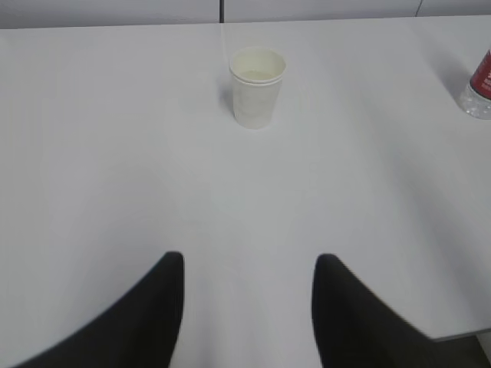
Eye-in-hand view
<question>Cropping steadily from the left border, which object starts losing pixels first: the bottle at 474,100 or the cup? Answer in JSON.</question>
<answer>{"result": "the cup"}</answer>
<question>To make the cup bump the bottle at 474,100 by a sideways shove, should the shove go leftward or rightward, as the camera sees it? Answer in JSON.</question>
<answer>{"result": "rightward"}</answer>
